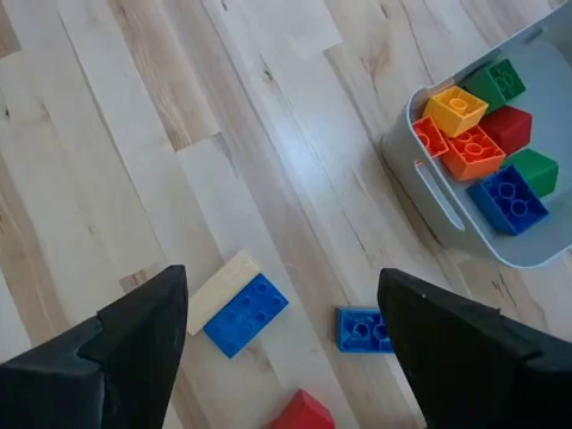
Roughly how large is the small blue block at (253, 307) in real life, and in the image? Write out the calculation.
Actual size ≈ 6.3 cm
Edges: (216, 343), (275, 287)
Apparent size = √((275 − 216)² + (343 − 287)²) = 81 px
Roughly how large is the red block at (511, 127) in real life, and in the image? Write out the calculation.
Actual size ≈ 3.7 cm
Edges: (496, 111), (527, 144)
Apparent size = √((527 − 496)² + (144 − 111)²) = 45 px
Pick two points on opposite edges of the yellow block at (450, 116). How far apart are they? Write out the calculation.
Actual size ≈ 3.5 cm
Edges: (442, 130), (465, 92)
Apparent size = √((465 − 442)² + (130 − 92)²) = 44 px
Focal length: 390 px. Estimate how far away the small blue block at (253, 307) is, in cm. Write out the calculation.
Depth = focal length × actual size ÷ apparent size = 390 × 6.3 ÷ 81 = 30.3 cm
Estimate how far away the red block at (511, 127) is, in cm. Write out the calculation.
Depth = focal length × actual size ÷ apparent size = 390 × 3.7 ÷ 45 = 32.1 cm
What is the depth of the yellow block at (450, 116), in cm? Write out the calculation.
Depth = focal length × actual size ÷ apparent size = 390 × 3.5 ÷ 44 = 31.0 cm
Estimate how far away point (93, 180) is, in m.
0.333
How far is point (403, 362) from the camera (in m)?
0.093
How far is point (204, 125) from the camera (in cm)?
33.5
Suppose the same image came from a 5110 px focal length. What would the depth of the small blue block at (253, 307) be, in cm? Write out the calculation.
Depth = focal length × actual size ÷ apparent size = 5110 × 6.3 ÷ 81 = 397.4 cm
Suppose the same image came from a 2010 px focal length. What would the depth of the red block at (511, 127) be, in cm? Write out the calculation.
Depth = focal length × actual size ÷ apparent size = 2010 × 3.7 ÷ 45 = 165.3 cm
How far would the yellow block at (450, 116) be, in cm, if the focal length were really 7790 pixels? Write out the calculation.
Depth = focal length × actual size ÷ apparent size = 7790 × 3.5 ÷ 44 = 619.7 cm
